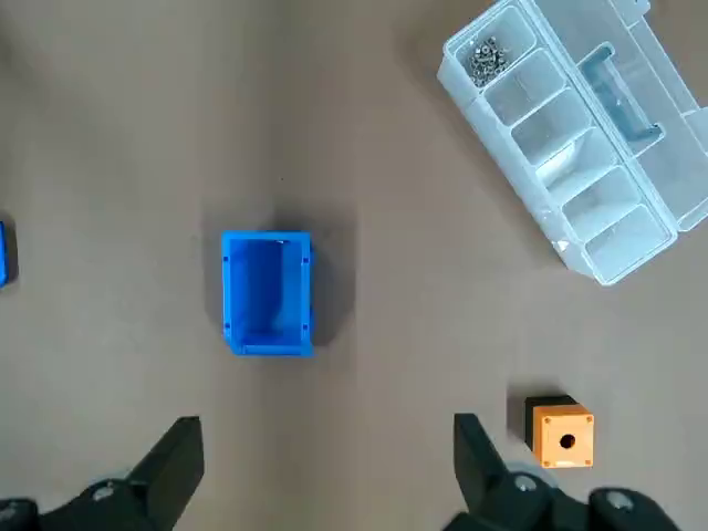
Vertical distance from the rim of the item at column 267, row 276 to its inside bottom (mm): 81 mm
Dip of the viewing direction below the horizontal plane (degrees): 83 deg
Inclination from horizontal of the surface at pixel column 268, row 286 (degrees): 4 deg
